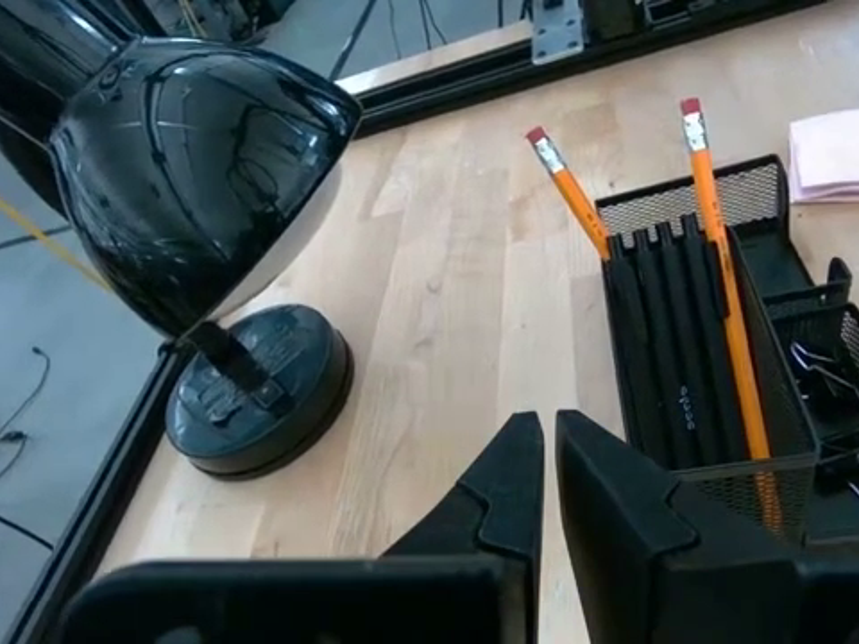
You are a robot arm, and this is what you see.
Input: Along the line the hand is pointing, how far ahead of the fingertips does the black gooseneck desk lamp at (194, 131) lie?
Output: The black gooseneck desk lamp at (194, 131): 124 mm.
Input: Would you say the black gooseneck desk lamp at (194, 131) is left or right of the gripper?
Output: My answer: left.
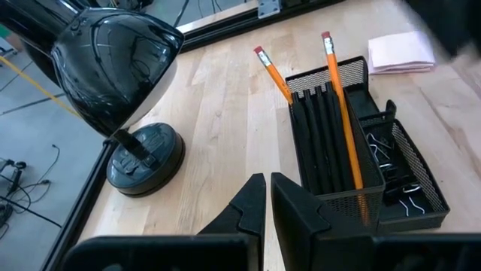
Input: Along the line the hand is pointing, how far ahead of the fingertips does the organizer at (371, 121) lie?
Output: The organizer at (371, 121): 180 mm.
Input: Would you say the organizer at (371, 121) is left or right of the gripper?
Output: My answer: right.
